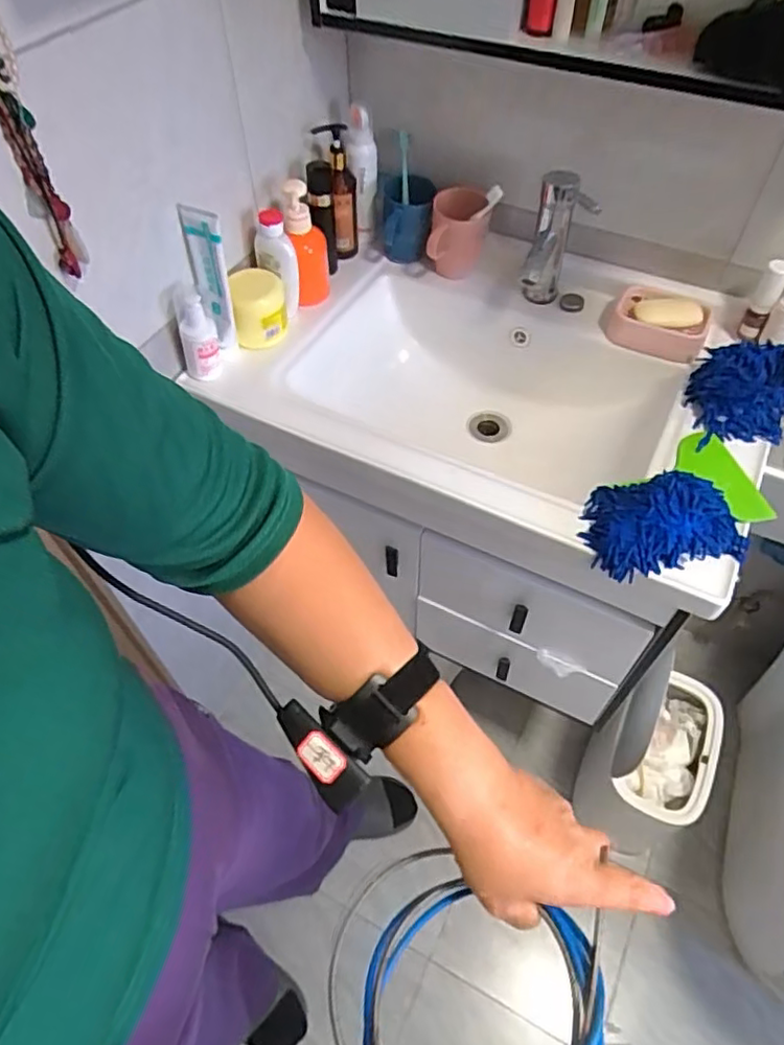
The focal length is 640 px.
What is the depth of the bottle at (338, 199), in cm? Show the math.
Opposite edges: (325, 124), (352, 258)
Physical size: about 19.7 cm
Size in the image = sqrt((352 - 325)^2 + (258 - 124)^2) = 137 px
Distance = focal length * physical size / size in the image = 640 * 19.7 / 137 = 92.0 cm
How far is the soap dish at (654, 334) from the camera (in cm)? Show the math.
Opposite edges: (602, 312), (706, 341)
Physical size: about 14.6 cm
Size in the image = sqrt((706 - 602)^2 + (341 - 312)^2) = 108 px
Distance = focal length * physical size / size in the image = 640 * 14.6 / 108 = 86.5 cm
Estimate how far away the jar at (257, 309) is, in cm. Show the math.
Opposite edges: (252, 267), (264, 349)
Physical size: about 11.3 cm
Size in the image = sqrt((264 - 252)^2 + (349 - 267)^2) = 83 px
Distance = focal length * physical size / size in the image = 640 * 11.3 / 83 = 87.1 cm
